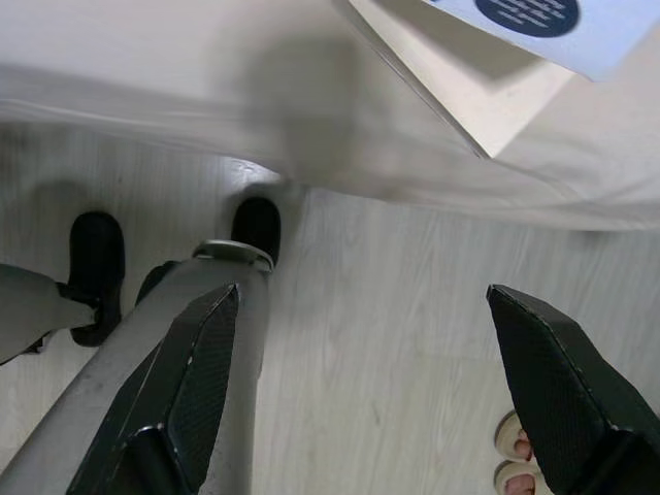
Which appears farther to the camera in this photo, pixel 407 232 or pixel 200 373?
pixel 407 232

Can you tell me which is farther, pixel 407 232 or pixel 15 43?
pixel 407 232

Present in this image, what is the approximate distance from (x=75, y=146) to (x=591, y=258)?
2.536 feet

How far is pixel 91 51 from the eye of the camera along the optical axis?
15.5cm

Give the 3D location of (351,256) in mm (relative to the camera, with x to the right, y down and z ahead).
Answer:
(30, 20, 614)

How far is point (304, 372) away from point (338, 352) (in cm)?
6.2

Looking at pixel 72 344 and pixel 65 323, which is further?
pixel 72 344

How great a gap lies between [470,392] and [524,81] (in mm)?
619

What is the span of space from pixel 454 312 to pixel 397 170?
47.8 centimetres

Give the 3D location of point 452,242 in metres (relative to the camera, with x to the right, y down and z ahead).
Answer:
(0.182, 0.000, 0.626)

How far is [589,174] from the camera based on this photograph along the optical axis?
8.06 inches

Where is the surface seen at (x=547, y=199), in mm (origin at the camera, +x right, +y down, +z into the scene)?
(121, -24, 232)

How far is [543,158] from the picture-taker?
0.644 ft

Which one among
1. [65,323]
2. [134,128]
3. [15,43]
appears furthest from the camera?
[65,323]

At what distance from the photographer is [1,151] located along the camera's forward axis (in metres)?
0.543

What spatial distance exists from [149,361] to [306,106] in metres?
0.127

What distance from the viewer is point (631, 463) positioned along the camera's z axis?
6.7 cm

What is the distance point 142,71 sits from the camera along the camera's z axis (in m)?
0.162

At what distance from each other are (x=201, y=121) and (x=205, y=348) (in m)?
0.129

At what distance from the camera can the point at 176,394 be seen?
7.1cm

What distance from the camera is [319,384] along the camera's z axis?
655 millimetres

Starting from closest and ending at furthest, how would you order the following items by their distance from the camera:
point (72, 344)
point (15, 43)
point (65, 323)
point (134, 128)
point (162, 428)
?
point (162, 428), point (15, 43), point (134, 128), point (65, 323), point (72, 344)

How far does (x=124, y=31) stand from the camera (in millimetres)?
154
